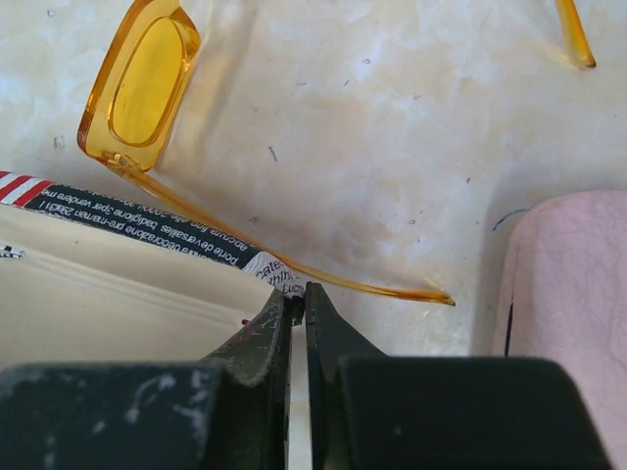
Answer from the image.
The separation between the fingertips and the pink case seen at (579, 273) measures 4 inches.
